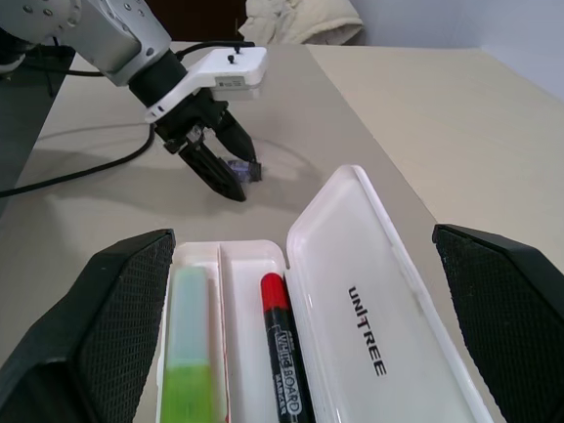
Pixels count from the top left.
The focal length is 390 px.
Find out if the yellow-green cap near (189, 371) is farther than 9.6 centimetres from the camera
yep
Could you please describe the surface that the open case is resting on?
The case is resting on a plain, greyish-beige tabletop.
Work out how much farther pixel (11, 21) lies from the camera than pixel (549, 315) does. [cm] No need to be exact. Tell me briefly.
By about 17 centimetres.
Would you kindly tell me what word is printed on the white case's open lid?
UNITREE
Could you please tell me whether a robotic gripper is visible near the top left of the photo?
Yes, it is.
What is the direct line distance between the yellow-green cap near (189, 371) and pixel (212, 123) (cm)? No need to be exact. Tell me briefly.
Roughly 20 centimetres in a straight line.
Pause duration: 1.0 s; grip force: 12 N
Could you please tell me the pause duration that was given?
1.0 s
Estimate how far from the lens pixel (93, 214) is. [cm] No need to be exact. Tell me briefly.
Pixel (93, 214) sits about 32 centimetres away.
